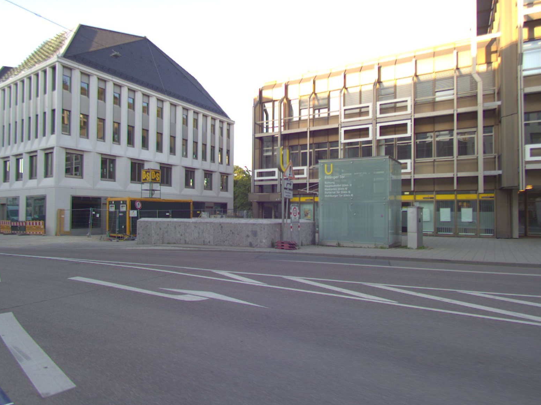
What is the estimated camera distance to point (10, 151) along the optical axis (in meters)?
29.5

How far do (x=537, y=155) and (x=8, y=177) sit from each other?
3849 cm

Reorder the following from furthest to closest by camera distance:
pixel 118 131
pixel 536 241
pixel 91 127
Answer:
pixel 118 131
pixel 91 127
pixel 536 241

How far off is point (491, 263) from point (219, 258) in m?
8.48

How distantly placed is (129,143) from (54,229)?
41.4 feet

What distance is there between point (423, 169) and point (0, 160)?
3571 centimetres

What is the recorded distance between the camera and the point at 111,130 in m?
29.3

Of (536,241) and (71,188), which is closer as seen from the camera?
(536,241)

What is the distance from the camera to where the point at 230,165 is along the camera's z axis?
43.5m

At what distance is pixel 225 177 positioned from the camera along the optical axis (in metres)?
42.7

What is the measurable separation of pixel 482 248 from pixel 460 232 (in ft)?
24.9

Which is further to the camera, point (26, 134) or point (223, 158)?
point (223, 158)

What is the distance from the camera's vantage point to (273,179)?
2870 cm

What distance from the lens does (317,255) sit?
12.5m

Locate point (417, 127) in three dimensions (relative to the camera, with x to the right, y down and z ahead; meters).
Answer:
(10.23, -5.07, 24.79)

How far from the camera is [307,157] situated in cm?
3393

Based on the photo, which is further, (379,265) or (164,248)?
(164,248)

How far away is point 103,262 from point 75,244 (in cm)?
1195

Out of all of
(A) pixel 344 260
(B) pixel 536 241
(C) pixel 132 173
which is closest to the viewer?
(A) pixel 344 260

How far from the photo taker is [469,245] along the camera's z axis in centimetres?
1917

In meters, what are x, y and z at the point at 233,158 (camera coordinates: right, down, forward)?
(-4.64, -5.36, 43.89)

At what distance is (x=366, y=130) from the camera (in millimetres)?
26430

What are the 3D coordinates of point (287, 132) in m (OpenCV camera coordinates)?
(1.35, -5.56, 28.34)
